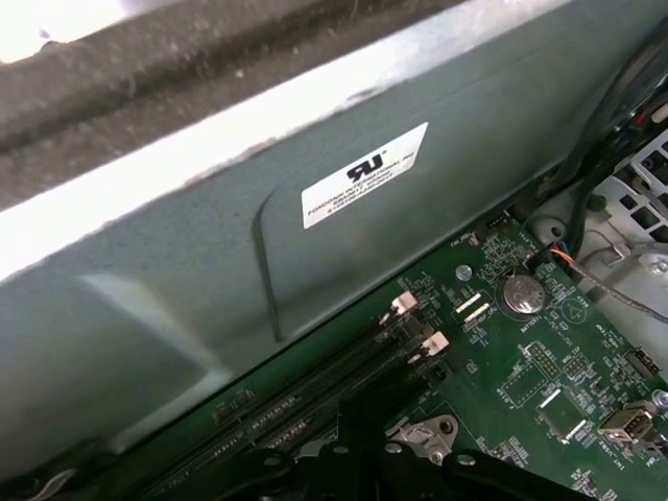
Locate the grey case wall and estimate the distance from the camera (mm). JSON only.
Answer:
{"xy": [210, 271], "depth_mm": 78}

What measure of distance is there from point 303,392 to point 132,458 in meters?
0.068

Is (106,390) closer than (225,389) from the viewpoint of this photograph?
Yes

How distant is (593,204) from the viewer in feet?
0.781

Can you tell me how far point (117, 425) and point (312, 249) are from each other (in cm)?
9.7

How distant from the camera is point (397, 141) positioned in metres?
0.080

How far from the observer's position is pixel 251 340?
0.456 ft

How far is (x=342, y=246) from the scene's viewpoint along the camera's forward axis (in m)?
0.116

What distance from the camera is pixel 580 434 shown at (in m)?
0.172

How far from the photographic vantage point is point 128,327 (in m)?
0.078

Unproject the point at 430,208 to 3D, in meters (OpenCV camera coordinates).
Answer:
(0.033, -0.016, 0.140)

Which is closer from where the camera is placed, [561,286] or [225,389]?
[225,389]

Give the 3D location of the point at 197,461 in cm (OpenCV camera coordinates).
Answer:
(-5.2, 7.8, 15.5)

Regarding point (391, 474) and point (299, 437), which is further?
point (299, 437)

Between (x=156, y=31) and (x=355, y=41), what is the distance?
19 mm

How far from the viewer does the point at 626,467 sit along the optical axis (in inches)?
6.63

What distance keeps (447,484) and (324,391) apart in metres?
0.078

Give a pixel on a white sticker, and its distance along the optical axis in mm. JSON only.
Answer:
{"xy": [365, 173], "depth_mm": 84}

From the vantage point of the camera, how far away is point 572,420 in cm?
17.4
